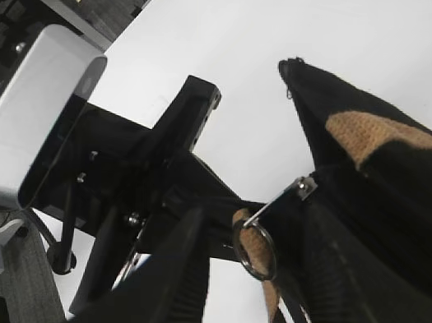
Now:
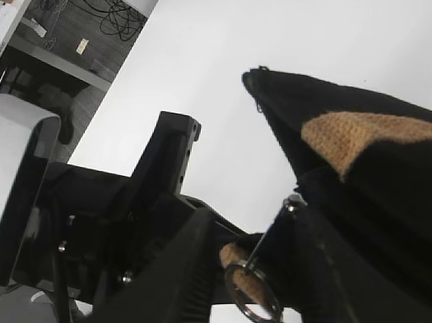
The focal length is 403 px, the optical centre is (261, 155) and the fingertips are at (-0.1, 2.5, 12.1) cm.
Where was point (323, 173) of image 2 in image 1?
[336, 170]
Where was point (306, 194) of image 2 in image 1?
[318, 181]
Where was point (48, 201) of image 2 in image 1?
[74, 135]
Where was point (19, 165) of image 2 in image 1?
[70, 95]
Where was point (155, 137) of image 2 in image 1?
[179, 98]
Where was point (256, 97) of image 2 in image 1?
[288, 84]
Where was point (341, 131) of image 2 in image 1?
[363, 127]
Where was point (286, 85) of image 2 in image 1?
[316, 79]
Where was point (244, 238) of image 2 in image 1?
[244, 204]
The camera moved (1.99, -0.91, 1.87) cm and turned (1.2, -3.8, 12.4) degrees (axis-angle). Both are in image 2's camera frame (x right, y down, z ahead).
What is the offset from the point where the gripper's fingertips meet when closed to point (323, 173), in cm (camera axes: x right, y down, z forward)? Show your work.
Same point in image 1: (336, 170)
Lens distortion: small
With the camera's turn undone = (336, 170) rotated by (-1.2, 3.8, -12.4) degrees = (366, 159)
Parallax in x = 366 - 323 = 43 px
Pixels from centre = 366 - 261 = 105 px
Depth = (focal length × move right - pixels from centre × move ahead) / parallax = (403 × 1.99 - 105 × 1.87) / 43 = (801.97 - 196.35) / 43 = 605.62 / 43 = 14.1 cm
Right of the camera = (x - centre x) × depth / focal length = (323 - 261) × 14.1 / 403 = 2.2 cm
Down from the camera = (y - centre y) × depth / focal length = (173 - 155) × 14.1 / 403 = 0.6 cm
Offset = (right, down, depth) - fingertips = (2.2, 0.6, 14.1) - (-0.1, 2.5, 12.1) = (2.3, -1.9, 2.0) cm
Would closing now pinch that exact spot? no
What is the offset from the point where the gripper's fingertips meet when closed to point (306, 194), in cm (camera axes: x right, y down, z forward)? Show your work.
Same point in image 1: (318, 181)
Lens distortion: small
With the camera's turn undone = (318, 181) rotated by (-1.2, 3.8, -12.4) degrees = (351, 174)
Parallax in x = 351 - 306 = 45 px
Pixels from centre = 351 - 261 = 90 px
Depth = (focal length × move right - pixels from centre × move ahead) / parallax = (403 × 1.99 - 90 × 1.87) / 45 = (801.97 - 168.3) / 45 = 633.67 / 45 = 14.1 cm
Right of the camera = (x - centre x) × depth / focal length = (306 - 261) × 14.1 / 403 = 1.6 cm
Down from the camera = (y - centre y) × depth / focal length = (194 - 155) × 14.1 / 403 = 1.4 cm
Offset = (right, down, depth) - fingertips = (1.6, 1.4, 14.1) - (-0.1, 2.5, 12.1) = (1.7, -1.1, 2.0) cm
Would closing now pinch that exact spot? no
